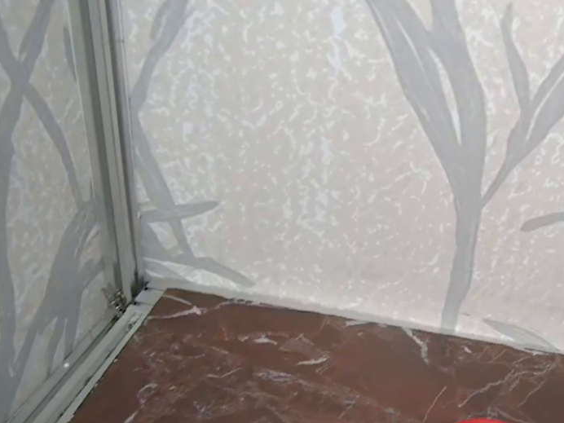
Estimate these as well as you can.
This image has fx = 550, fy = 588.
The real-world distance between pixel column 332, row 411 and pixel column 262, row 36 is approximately 13.6 in.
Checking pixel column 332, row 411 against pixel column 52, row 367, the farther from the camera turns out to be pixel column 52, row 367.
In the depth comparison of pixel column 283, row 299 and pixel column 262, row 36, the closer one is pixel column 262, row 36.
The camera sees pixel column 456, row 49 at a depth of 21.1 in.
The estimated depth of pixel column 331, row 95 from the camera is 23.0 in.
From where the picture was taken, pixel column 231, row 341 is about 23.1 in away.
